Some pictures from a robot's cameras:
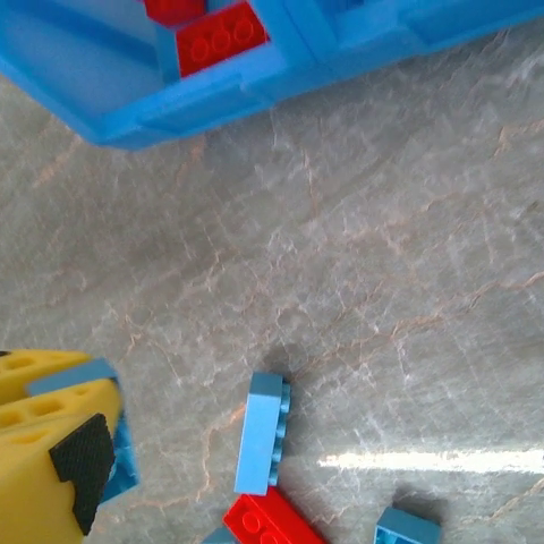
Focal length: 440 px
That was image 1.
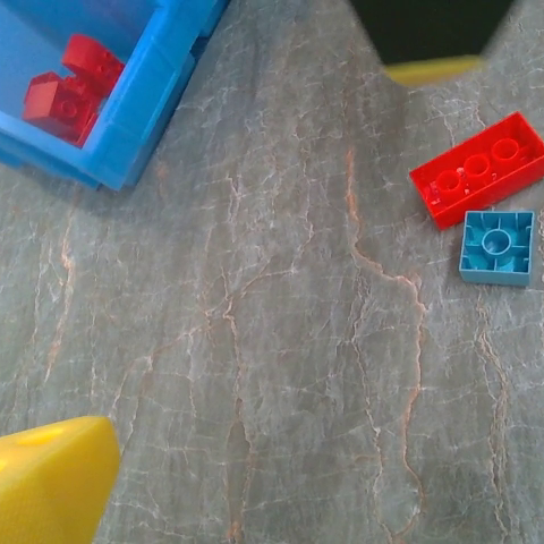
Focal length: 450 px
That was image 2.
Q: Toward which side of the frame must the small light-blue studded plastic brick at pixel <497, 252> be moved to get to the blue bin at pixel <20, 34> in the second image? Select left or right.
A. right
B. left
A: B
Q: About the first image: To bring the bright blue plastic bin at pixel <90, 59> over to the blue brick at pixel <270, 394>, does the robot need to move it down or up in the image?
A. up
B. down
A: B
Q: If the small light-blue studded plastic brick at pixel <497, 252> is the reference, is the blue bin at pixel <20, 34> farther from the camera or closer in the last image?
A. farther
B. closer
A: A
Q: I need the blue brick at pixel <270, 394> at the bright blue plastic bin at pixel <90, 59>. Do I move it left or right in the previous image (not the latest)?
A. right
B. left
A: B
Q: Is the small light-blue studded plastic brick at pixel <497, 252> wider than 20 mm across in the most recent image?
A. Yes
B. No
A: A
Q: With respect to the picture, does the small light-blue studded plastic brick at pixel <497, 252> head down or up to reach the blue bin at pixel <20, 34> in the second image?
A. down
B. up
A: B
